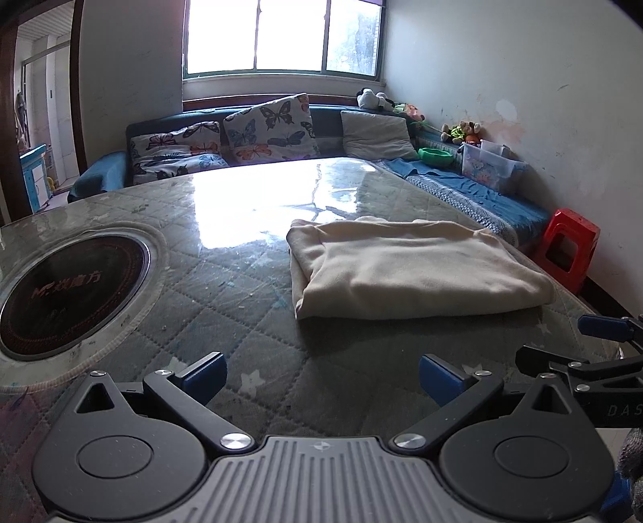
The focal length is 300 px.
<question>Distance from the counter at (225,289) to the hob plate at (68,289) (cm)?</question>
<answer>20.8</answer>
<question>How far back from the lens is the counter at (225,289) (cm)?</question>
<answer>26.6</answer>
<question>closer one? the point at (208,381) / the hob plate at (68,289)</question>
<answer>point at (208,381)</answer>
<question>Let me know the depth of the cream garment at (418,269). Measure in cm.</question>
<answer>27.1</answer>
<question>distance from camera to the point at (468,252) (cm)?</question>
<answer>31.4</answer>
